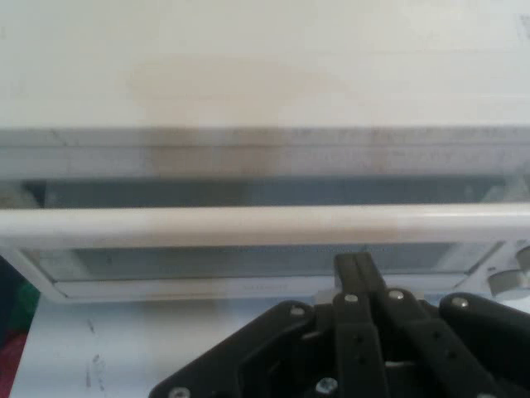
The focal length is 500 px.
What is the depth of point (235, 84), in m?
0.29
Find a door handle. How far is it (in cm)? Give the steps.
Pixel: (248, 221)
Edge pixels: (264, 207), (265, 244)
Size in pixels = √((265 − 264)² + (244 − 207)²) = 37 px
True size ≈ 2.1 cm
Depth = focal length × true size ÷ size in pixels = 500 × 2.1 ÷ 37 = 28.4 cm
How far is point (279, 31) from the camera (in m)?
0.31
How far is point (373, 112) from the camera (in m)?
0.28
